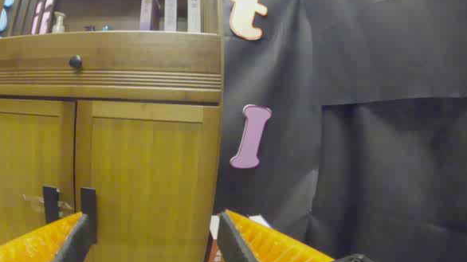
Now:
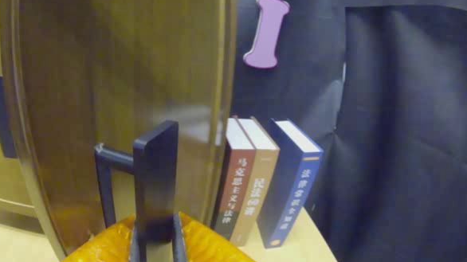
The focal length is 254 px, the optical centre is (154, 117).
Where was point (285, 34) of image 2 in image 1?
[267, 137]
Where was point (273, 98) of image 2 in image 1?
[256, 191]
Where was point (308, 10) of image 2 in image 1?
[288, 112]
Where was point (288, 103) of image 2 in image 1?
[268, 195]
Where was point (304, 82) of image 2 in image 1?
[283, 175]
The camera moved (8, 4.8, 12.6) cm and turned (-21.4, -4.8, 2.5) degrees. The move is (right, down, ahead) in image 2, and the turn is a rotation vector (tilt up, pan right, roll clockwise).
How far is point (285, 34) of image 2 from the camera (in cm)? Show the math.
In image 1: (267, 137)
Lens distortion: too large to triangulate
Estimated depth ~ 82.4 cm
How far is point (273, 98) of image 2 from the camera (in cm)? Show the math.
In image 1: (256, 191)
Lens distortion: too large to triangulate
Estimated depth ~ 92.5 cm
